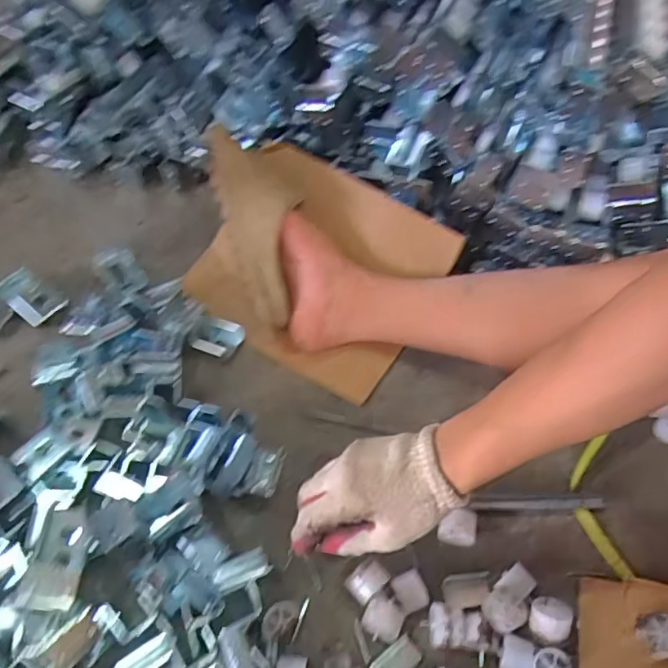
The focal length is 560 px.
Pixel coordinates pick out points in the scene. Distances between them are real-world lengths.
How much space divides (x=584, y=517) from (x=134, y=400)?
1.618 feet

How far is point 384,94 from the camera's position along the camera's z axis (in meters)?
0.74

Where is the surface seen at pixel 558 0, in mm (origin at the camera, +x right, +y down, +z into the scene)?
(232, -344, 590)

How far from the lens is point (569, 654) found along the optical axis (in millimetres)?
502

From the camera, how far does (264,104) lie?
783 millimetres

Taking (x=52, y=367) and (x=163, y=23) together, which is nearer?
(x=52, y=367)

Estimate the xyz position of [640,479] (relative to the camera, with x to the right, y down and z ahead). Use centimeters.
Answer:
(33.0, 15.7, 60.3)

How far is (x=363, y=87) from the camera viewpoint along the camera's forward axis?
746 mm

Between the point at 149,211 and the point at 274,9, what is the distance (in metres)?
0.33

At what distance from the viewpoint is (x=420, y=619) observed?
0.52 meters

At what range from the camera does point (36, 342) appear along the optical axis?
27.61 inches

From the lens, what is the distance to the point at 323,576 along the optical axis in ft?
1.76

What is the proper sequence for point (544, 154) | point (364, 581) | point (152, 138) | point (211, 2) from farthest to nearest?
point (152, 138)
point (211, 2)
point (544, 154)
point (364, 581)

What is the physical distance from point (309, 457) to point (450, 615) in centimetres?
20.8

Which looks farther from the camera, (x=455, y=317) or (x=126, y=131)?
(x=126, y=131)

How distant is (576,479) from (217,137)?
0.56 meters

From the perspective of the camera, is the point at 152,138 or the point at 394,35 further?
the point at 152,138

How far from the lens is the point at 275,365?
692 mm

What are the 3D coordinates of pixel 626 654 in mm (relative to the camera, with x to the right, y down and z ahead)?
(262, 287, 498)

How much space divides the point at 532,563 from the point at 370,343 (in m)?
0.29

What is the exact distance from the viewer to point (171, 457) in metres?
0.57

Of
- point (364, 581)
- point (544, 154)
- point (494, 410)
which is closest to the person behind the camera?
point (494, 410)

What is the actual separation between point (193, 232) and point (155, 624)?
57.4 centimetres
